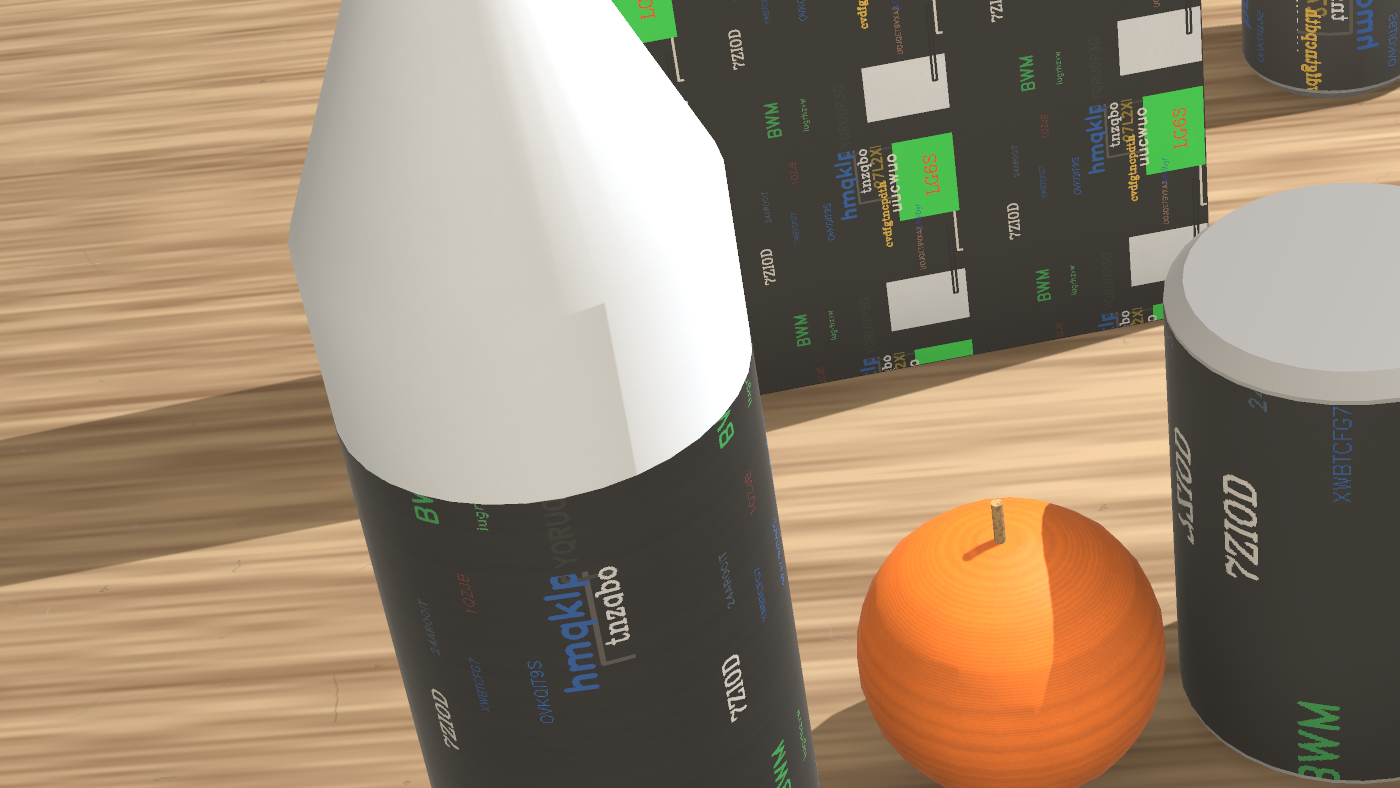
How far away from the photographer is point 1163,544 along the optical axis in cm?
67.5

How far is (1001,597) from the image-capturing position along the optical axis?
1.903ft

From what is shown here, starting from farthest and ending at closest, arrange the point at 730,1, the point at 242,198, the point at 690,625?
the point at 242,198 → the point at 730,1 → the point at 690,625

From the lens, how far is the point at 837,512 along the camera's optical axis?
701mm

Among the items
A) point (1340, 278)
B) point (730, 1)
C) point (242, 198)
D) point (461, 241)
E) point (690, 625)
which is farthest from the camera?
point (242, 198)

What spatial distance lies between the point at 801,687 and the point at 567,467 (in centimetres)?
9.6

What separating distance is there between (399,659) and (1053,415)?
0.805 ft

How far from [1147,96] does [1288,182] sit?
0.101 metres

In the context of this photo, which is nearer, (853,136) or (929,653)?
(929,653)

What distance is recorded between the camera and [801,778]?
1.803 feet

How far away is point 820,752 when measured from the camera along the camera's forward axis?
2.081ft

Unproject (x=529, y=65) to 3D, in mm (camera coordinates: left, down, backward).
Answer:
(27, -52, -448)

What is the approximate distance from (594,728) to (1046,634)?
0.373 feet

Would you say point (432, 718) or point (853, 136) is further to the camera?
point (853, 136)

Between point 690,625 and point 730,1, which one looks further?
point 730,1

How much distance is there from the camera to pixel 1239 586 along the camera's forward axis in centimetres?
58.1

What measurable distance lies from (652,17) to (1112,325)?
157 millimetres

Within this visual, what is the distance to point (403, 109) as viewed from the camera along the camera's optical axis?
450 mm

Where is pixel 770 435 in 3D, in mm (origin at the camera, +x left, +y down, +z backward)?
(-18, 11, -730)

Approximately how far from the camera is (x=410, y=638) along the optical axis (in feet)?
1.684

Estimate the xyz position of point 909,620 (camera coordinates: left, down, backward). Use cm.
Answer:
(-4.3, 4.7, -58.7)

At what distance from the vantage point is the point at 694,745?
517mm

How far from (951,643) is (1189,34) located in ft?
0.639
